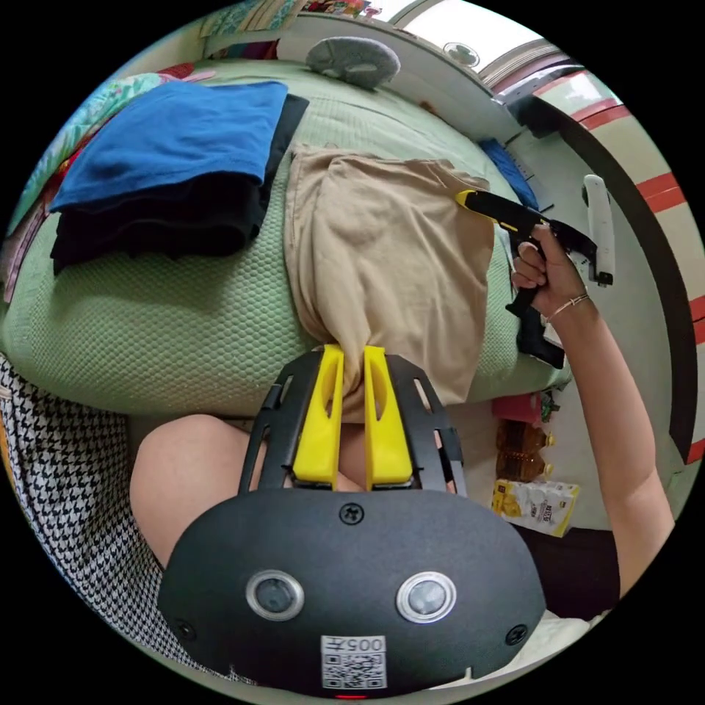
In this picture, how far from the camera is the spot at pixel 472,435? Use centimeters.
Approx. 101.8 centimeters.
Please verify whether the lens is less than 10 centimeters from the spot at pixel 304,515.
Yes.
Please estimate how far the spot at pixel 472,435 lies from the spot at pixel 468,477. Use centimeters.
Approx. 25.9 centimeters.
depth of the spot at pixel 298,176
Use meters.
Approx. 0.187 meters.
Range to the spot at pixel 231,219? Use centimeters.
Approx. 12.9 centimeters.
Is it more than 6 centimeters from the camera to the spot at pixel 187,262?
Yes.
